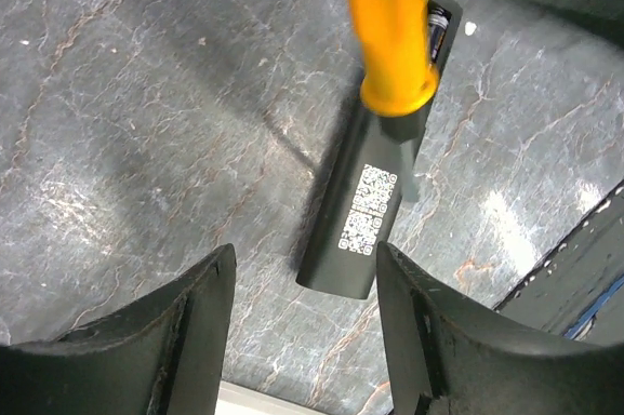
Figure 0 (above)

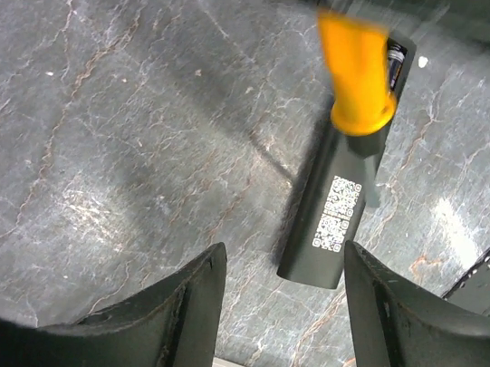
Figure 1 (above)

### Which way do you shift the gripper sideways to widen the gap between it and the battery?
left

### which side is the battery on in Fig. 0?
right

